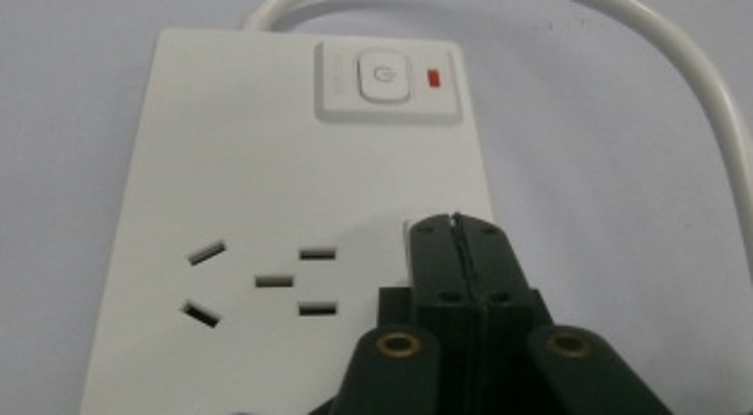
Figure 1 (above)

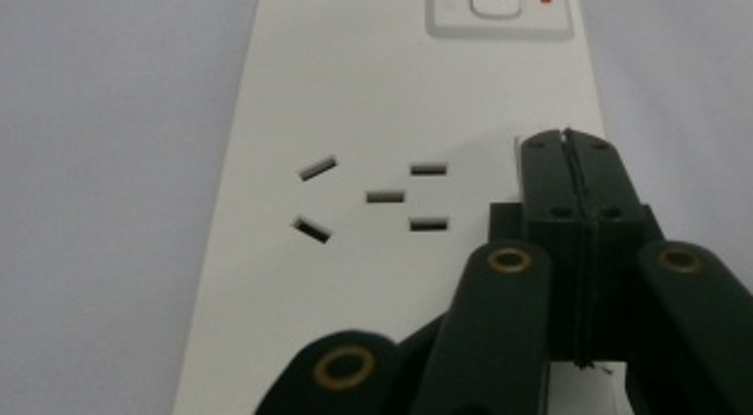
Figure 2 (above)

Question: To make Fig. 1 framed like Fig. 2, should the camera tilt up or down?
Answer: down

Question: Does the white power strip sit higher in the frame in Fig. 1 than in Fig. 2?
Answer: no

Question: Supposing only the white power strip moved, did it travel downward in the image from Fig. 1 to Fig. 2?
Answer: no

